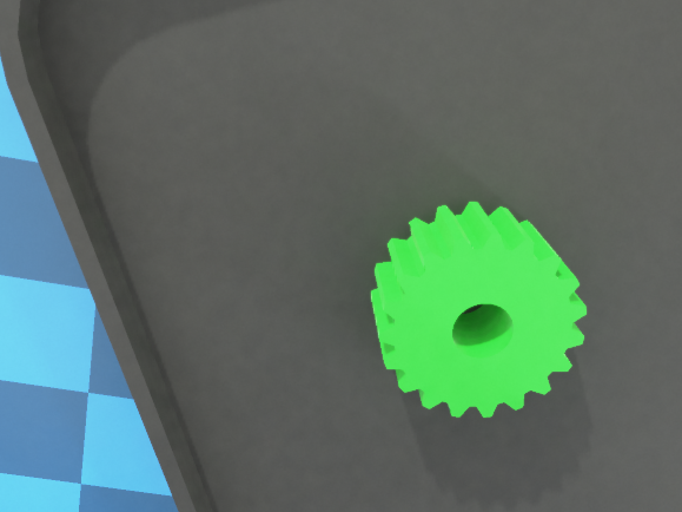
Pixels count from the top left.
The distance between the lens and the gear at <487, 334> is fourteen centimetres.
In this image, the depth of pixel <297, 509> is roughly sixteen centimetres.
The camera depth at the tray at <394, 111> is thirteen centimetres.
Measured from the camera, pixel <157, 507> is sixteen centimetres away.
